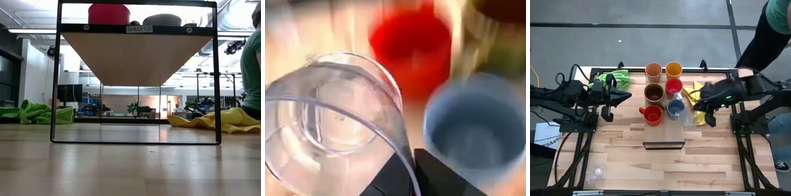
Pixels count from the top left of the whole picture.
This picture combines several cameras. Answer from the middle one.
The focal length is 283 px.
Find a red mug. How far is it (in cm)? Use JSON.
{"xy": [409, 43], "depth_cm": 34.6}
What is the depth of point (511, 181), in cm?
42.6
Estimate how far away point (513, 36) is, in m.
0.288
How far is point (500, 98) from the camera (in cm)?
24.7
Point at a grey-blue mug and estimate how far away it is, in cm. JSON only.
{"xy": [477, 133], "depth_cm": 29.9}
